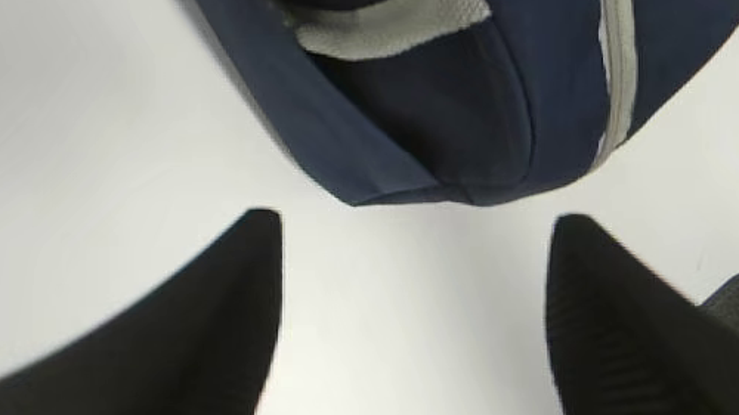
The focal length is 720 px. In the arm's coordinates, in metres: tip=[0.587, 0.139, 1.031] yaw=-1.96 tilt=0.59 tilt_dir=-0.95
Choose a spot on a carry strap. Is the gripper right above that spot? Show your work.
Carry strap: at (383, 25)
Where the gripper would land: (240, 226)
Error right in the picture ≈ 0.027 m
Error up in the picture ≈ 0.074 m
Picture right, in the arm's axes = (cos(yaw), sin(yaw)) = (cos(-1.96), sin(-1.96)) = (-0.379, -0.925)
Picture up, in the arm's axes = (-sin(yaw), cos(yaw)) = (0.925, -0.379)
Move = error right × picture right + error up × picture up = 0.027 × (-0.379, -0.925) + 0.074 × (0.925, -0.379) = (0.058, -0.053) m
Goal = tip + move = (0.587, 0.139) + (0.058, -0.053) = (0.645, 0.086) m
Length of the move = √(0.058² + (-0.053)²) = 0.079 m
Lined up (within 0.02 m)? 0.079 ≥ 0.02, so no
